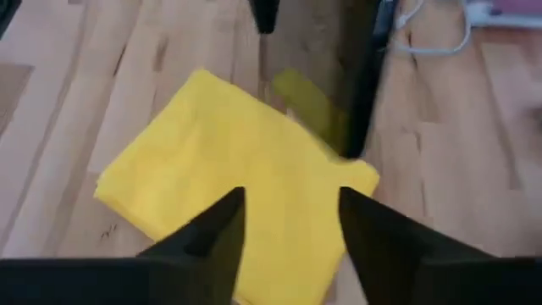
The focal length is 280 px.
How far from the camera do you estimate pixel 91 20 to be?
31.6 centimetres

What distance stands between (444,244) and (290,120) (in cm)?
20.3

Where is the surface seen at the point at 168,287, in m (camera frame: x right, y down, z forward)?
(-0.014, 0.019, 0.039)

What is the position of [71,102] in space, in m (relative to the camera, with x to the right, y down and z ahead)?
(-0.199, -0.051, 0.273)

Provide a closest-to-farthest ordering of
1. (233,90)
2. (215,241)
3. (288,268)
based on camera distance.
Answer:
(215,241), (288,268), (233,90)

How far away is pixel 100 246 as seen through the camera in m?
0.222

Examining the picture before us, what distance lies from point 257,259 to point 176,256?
0.166m

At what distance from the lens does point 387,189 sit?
0.819 ft

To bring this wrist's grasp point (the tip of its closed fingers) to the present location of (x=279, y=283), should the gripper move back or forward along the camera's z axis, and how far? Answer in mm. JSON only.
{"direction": "forward", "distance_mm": 95}

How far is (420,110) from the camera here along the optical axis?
285mm

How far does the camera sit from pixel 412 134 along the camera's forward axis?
0.896 feet

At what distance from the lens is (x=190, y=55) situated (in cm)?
30.2

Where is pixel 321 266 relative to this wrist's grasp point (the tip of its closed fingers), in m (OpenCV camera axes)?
(0.028, 0.067, 0.100)

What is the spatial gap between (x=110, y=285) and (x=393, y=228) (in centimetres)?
6.4

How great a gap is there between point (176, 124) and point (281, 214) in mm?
124

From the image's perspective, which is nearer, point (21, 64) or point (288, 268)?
point (288, 268)

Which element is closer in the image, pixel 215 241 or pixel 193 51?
pixel 215 241

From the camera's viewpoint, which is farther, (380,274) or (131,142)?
(131,142)

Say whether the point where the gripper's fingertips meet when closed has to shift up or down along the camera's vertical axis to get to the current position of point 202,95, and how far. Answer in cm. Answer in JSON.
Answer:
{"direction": "up", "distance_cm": 7.4}

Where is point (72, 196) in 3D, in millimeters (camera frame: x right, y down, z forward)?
(-172, 38, 237)

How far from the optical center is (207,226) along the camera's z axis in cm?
7.0

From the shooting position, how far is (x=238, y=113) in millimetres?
259

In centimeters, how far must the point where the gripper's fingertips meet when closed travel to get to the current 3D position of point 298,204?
12.2

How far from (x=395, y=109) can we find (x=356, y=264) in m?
0.233

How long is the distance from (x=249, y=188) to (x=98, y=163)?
0.142 m

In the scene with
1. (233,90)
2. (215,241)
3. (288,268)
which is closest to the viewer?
(215,241)

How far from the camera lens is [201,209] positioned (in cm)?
22.3
